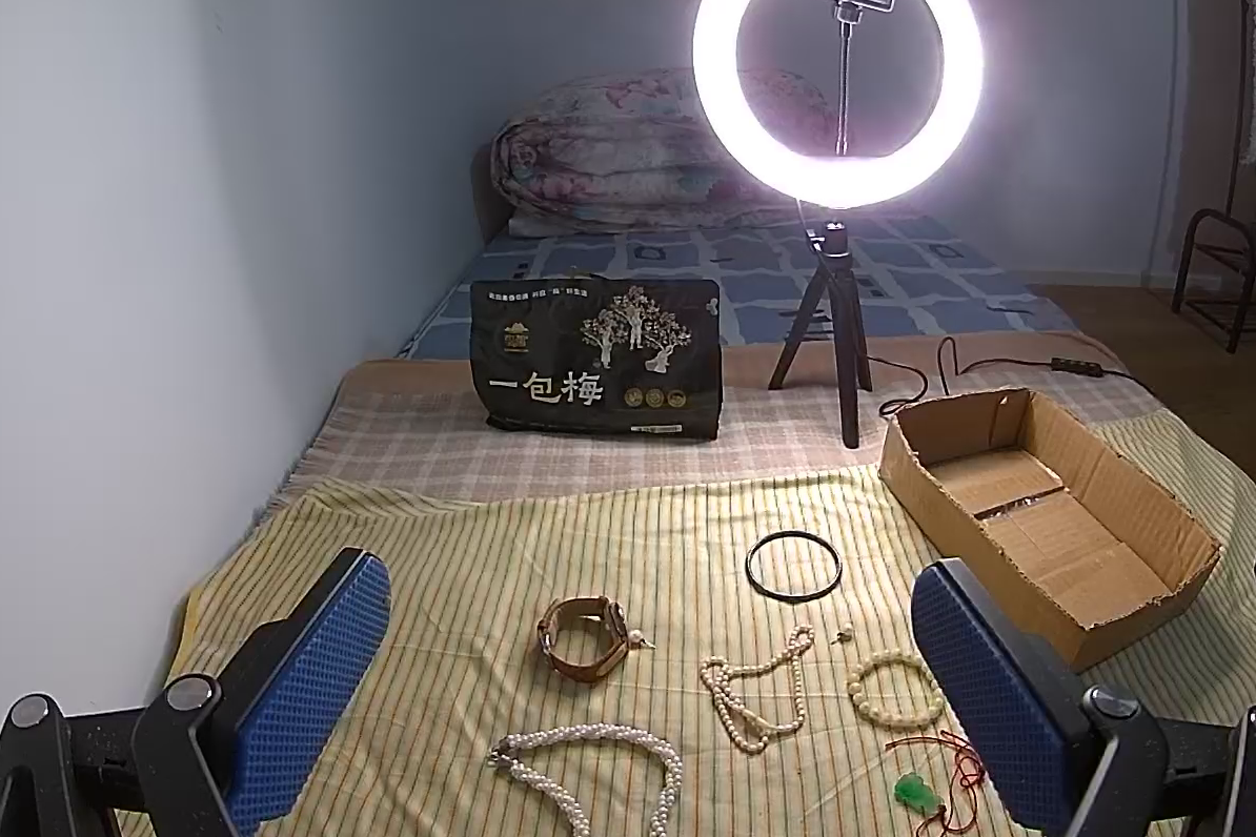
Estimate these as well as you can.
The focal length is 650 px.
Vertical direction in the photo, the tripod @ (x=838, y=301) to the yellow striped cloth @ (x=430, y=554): down.
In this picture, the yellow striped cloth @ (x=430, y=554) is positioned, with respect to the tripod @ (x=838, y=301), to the left.
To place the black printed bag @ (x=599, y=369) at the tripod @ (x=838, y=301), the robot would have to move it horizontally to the right in the image.
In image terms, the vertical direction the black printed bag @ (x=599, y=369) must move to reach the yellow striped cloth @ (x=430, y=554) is down.
